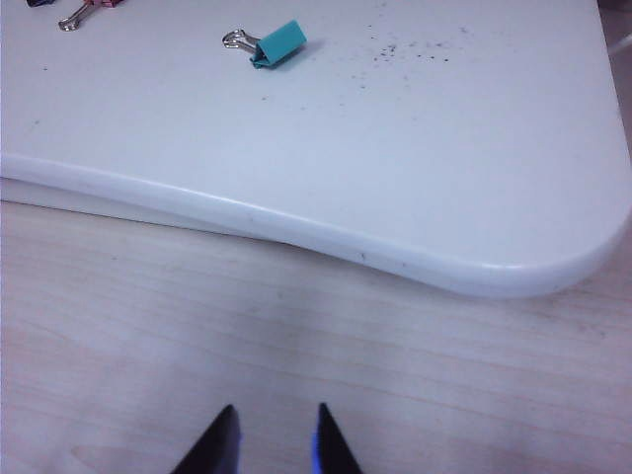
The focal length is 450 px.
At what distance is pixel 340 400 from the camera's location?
0.175 meters

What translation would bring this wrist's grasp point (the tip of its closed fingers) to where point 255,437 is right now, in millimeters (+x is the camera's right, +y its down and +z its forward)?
(-16, 39, 74)

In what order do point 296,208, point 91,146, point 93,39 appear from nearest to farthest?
point 296,208 < point 91,146 < point 93,39

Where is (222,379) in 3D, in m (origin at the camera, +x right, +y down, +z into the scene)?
(-0.041, 0.059, 0.185)

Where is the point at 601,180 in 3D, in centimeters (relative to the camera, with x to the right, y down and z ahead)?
(9.8, -1.9, 15.8)

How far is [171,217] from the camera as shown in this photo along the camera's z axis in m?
0.209

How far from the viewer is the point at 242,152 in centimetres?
18.9

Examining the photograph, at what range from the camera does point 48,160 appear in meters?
0.200

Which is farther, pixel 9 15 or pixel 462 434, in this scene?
pixel 9 15

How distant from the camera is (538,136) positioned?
0.575 ft

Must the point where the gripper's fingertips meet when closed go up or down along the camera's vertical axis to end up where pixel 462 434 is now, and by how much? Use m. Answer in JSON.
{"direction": "down", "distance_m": 0.035}

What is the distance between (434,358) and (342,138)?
98 mm

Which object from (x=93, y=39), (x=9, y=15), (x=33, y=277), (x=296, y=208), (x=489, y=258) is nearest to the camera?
(x=489, y=258)

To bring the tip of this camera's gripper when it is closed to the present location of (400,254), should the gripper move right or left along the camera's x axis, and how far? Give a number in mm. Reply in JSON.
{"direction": "right", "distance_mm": 36}

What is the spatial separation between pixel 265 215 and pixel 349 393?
0.077 metres

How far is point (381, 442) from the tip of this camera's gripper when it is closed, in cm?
8.4

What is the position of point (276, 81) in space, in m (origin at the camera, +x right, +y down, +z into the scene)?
(-0.022, -0.075, 0.219)

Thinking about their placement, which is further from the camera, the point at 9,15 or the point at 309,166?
the point at 9,15

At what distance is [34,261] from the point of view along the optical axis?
0.238 metres

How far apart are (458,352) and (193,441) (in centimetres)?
10.9

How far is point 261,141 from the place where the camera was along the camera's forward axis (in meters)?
0.192

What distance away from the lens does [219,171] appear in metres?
0.183

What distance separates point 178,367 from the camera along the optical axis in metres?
0.191

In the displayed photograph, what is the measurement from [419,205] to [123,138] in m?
0.136

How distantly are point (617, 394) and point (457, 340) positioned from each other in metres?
0.059

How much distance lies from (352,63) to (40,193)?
17.4 cm

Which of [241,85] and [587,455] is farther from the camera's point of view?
[241,85]
